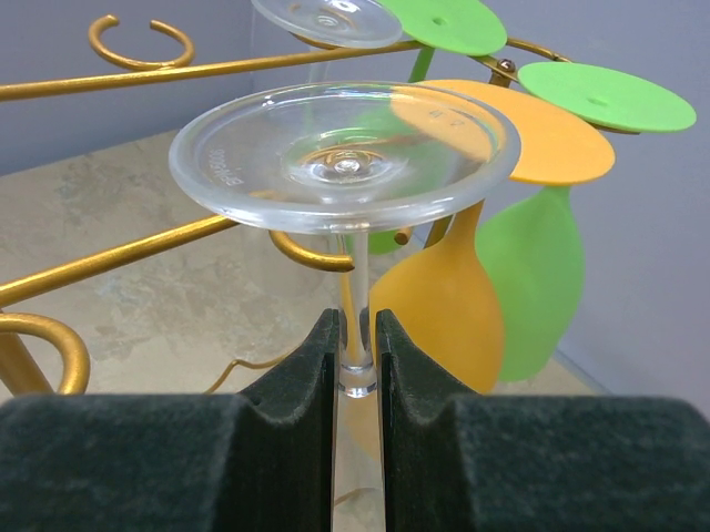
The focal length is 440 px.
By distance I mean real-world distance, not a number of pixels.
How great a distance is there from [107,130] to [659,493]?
0.741 meters

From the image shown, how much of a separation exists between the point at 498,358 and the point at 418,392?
0.139m

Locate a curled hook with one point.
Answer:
[320,261]

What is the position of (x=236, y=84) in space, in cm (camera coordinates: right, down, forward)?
(-21.6, -32.3, 74.6)

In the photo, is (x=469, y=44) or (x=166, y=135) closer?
(x=469, y=44)

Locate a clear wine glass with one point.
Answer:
[344,155]

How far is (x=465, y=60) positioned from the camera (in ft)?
1.607

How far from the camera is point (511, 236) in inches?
9.05

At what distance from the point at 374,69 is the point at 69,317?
1.526 feet

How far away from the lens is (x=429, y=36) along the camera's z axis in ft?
0.700

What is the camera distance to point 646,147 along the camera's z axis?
407 millimetres

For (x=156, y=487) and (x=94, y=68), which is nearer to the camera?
(x=156, y=487)

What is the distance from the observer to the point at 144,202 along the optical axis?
0.551m

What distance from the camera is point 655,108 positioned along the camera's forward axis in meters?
0.182

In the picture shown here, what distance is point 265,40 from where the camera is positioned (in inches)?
27.19

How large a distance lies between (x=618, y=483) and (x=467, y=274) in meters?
0.153

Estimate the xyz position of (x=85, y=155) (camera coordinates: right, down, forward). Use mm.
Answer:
(-374, -157, 582)

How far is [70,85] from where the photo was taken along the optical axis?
0.435 feet

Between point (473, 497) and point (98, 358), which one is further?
point (98, 358)
